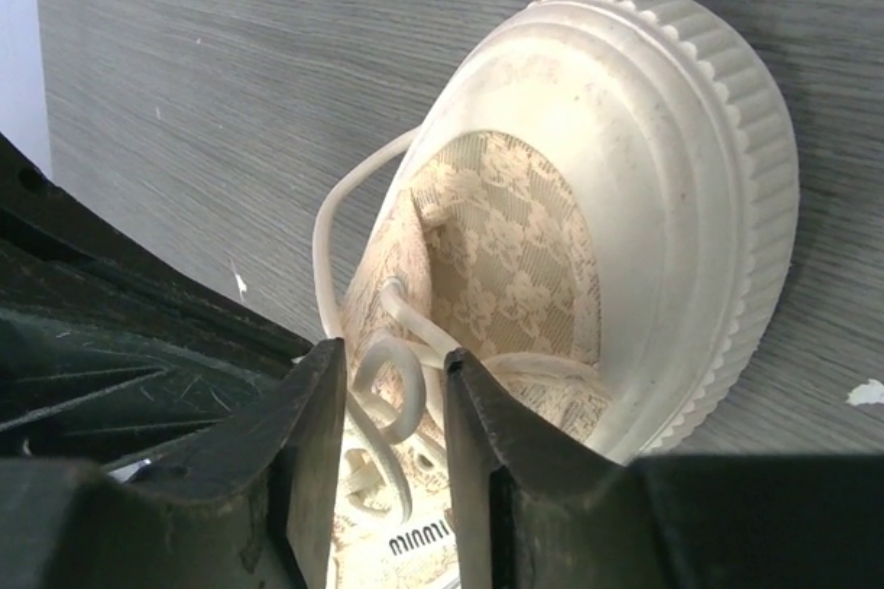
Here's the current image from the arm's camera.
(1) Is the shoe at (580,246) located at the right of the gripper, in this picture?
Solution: yes
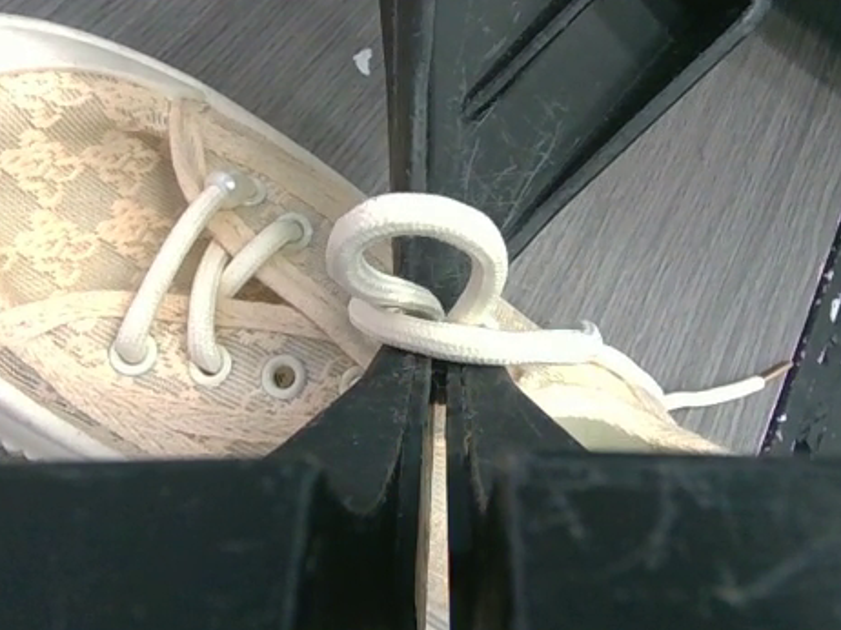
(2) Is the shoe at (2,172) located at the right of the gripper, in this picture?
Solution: no
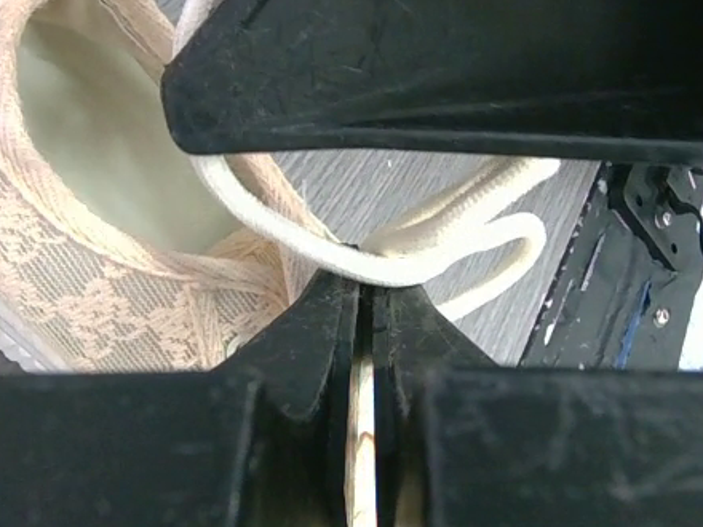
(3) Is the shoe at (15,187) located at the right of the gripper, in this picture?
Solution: no
